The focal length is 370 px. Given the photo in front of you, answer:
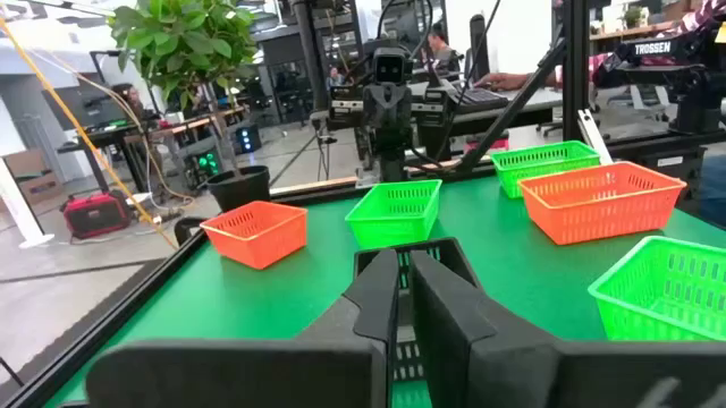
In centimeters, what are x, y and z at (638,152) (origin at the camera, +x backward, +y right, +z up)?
(-71.9, 53.9, 10.8)

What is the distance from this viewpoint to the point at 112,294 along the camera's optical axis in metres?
2.383

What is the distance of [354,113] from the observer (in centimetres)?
58.9

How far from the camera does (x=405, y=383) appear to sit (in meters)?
0.296

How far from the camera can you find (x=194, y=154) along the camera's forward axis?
15.418ft

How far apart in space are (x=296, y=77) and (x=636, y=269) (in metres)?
4.640

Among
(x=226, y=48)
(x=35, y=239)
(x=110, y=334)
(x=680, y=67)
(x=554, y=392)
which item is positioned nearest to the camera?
(x=554, y=392)

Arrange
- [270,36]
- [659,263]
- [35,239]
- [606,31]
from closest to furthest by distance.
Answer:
[659,263], [606,31], [35,239], [270,36]

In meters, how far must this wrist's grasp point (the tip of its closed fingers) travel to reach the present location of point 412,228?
0.377

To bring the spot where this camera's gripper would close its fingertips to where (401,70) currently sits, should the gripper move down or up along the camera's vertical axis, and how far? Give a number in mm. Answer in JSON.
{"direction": "up", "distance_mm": 232}

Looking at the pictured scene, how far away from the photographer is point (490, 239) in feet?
1.636

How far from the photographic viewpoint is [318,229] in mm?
639

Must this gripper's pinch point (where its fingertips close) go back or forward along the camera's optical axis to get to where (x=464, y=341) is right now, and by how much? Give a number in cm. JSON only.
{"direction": "back", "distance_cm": 5.0}

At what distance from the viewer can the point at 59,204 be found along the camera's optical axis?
3807 mm

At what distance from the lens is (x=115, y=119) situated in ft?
12.391

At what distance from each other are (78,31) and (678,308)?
557.9cm

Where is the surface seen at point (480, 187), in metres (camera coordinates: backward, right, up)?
(-0.688, 0.215, 0.037)

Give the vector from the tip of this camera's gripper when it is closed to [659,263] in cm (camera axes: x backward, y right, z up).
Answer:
(-21.3, 25.1, -3.1)

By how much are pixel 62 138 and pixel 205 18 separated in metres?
4.517

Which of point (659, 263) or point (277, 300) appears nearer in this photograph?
point (659, 263)

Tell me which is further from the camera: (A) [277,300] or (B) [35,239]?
(B) [35,239]

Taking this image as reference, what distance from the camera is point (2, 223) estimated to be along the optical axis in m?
4.219

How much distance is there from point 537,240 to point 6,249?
198.27 inches

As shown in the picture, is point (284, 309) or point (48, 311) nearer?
point (284, 309)

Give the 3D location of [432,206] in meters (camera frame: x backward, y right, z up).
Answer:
(-0.543, 0.099, 0.000)

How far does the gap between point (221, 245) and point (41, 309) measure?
263.3cm

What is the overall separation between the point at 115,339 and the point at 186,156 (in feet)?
15.431
